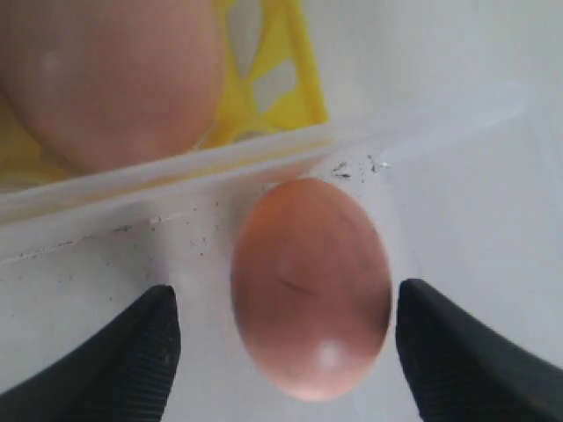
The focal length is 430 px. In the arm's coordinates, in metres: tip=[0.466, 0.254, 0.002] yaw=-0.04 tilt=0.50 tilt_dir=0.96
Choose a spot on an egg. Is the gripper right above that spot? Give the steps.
Egg: pixel (310, 285)
Where the gripper would land: (285, 315)
Gap right in the image: about -0.001 m
Gap up in the image: about 0.012 m
Image right, in the arm's axes = (cos(yaw), sin(yaw)) = (cos(-0.04), sin(-0.04)) = (0.999, -0.040)
Image up, in the arm's axes = (-sin(yaw), cos(yaw)) = (0.040, 0.999)
Move = gap right * image right + gap up * image up = -0.001 * (0.999, -0.040) + 0.012 * (0.040, 0.999) = (-0.001, 0.012) m
Goal = tip + move = (0.466, 0.254) + (-0.001, 0.012) = (0.465, 0.266) m
Distance to move = sqrt((-0.001)^2 + 0.012^2) = 0.012 m
Lined up (within 0.02 m)? 0.012 < 0.02, so yes
